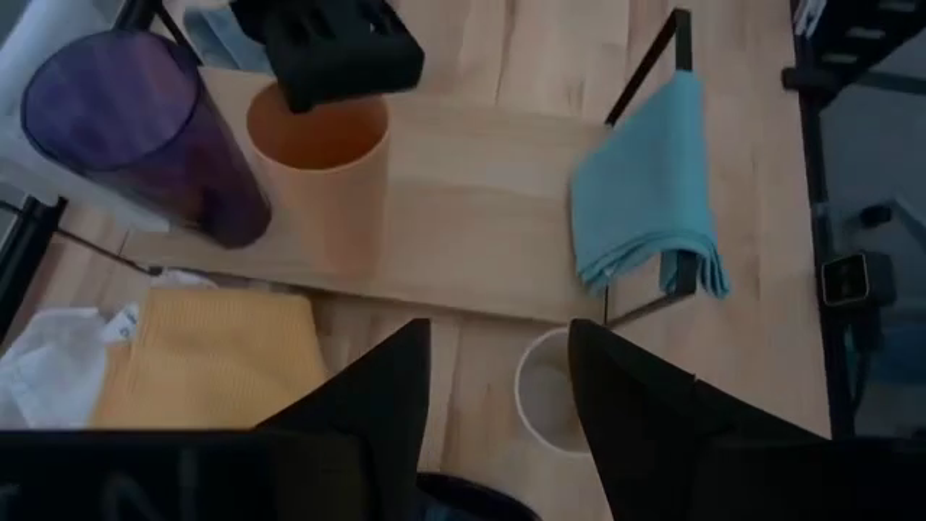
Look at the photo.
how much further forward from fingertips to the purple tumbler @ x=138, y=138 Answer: Around 8.4 inches.
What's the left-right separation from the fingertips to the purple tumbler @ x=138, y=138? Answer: Left: 8.8 inches.
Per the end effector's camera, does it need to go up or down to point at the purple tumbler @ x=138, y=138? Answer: Up.
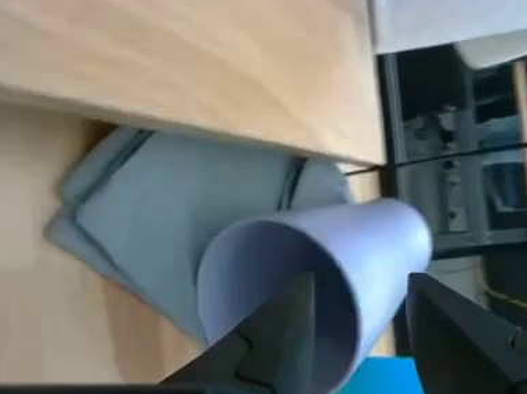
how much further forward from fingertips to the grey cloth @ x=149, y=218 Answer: Around 2.7 inches.
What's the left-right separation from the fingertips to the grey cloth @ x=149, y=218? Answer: Left: 3.1 inches.
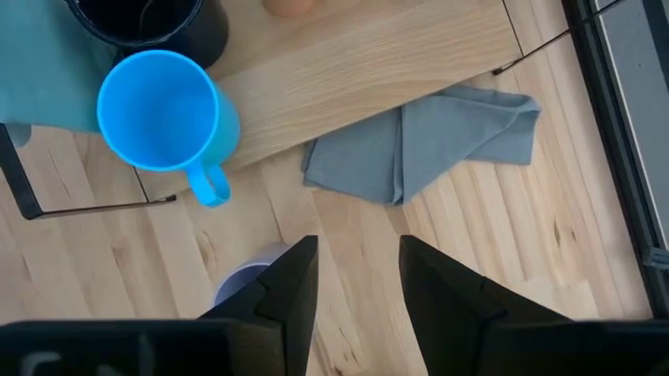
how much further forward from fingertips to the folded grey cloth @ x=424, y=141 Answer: Around 10.7 inches.
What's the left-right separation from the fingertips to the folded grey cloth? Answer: Right: 3.5 inches.
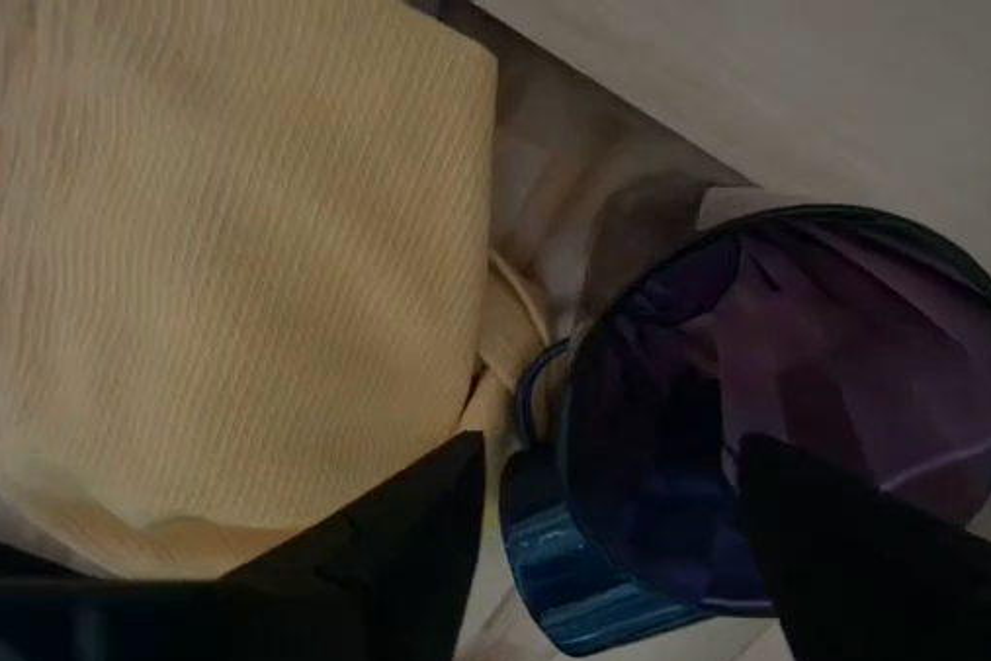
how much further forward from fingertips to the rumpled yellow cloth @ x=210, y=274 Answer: Around 3.7 inches.
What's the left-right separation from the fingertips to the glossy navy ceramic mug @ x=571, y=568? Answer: Left: 0.3 inches.
